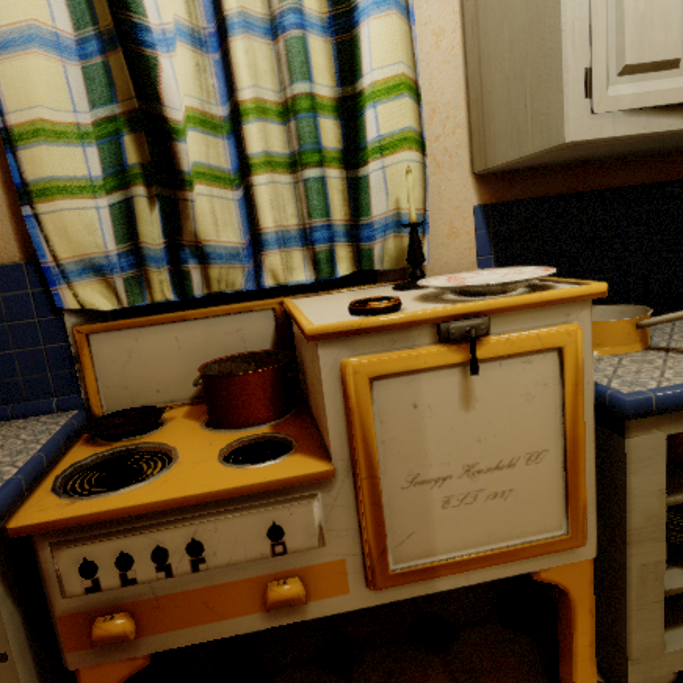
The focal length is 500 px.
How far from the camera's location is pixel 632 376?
3.96ft

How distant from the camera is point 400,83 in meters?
1.40

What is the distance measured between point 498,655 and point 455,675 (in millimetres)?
147

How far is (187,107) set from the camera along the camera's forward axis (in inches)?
51.1

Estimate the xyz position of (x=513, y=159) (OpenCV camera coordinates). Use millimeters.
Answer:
(456, -490, 1367)

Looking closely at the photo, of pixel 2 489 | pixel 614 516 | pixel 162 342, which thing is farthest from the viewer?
pixel 162 342

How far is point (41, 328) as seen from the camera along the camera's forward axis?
4.63 ft

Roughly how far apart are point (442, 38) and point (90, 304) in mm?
1300

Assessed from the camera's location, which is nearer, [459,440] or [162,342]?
[459,440]

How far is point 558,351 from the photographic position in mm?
1048

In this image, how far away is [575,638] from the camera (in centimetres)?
121

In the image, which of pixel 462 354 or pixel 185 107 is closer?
pixel 462 354

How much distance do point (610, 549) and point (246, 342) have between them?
42.9 inches

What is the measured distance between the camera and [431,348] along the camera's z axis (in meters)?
0.99

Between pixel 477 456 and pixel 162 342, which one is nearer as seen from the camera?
pixel 477 456

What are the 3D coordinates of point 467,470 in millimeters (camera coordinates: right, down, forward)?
(259, 267, 1058)

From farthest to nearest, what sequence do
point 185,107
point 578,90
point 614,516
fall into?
point 185,107, point 614,516, point 578,90

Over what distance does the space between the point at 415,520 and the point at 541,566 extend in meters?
0.33

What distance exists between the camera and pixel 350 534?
1.05 metres

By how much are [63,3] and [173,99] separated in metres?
0.40

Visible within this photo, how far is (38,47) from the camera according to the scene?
1.24 meters

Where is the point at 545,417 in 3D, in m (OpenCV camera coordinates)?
(0.42, 0.16, 1.07)

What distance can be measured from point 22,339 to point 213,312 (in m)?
0.56
